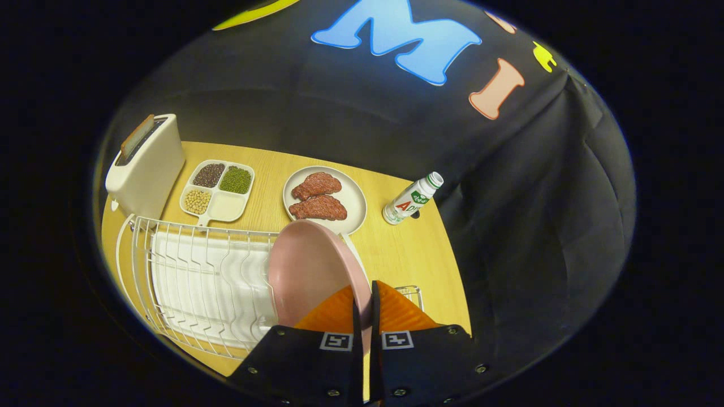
1. The pale plate at pixel <355, 198> is how far from the pink plate at pixel <308, 274>? (in m) Round it. Number only.
0.30
2. The white tray at pixel <218, 191> is how far from the small white bottle at pixel <412, 199>? (in m) Round it. Number only.
0.43
3. The worktop at pixel <407, 254> is how far from point <296, 154>? (in m) Round it. Number only.
0.46
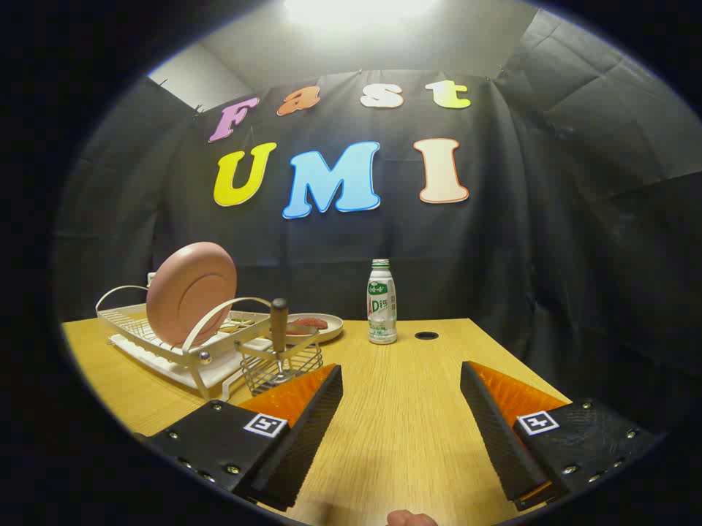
4. The wooden table at pixel <398, 409> is how far from the white-and-green bottle at pixel <382, 301>? (in m) Round it. Number only.
0.27
5. Point <346, 246> is how far from point <493, 416>? (in m) Round it. Number only.
0.69
6. Point <295, 158> is how far from point <407, 230>? (in m) Round it. Number only.
0.53
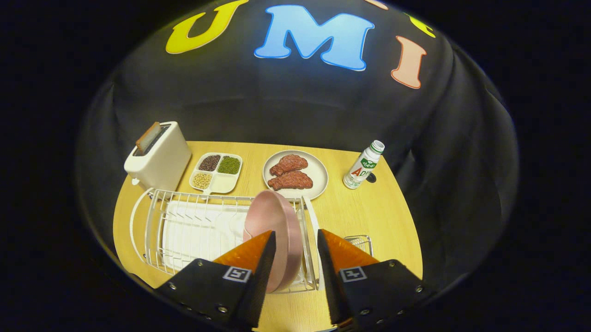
7. The basket at pixel <359, 242> is how far from point <201, 210>? (in m) Round it. Number only.
0.41
8. Point <416, 109> is how far from point <342, 273>? (in m) Round it. Number only.
0.76
9. Point <394, 217> is how far from point <394, 137>? (in m) Round it. Number only.
0.44
